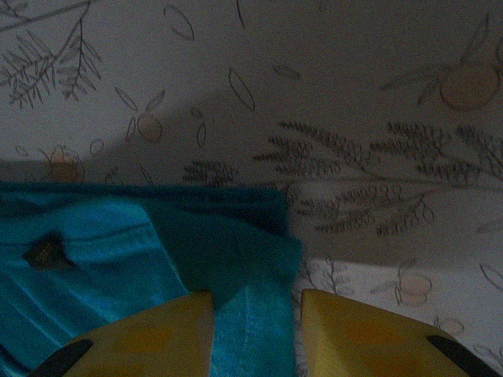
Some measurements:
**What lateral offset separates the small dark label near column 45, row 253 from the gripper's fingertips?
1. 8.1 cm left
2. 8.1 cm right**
1

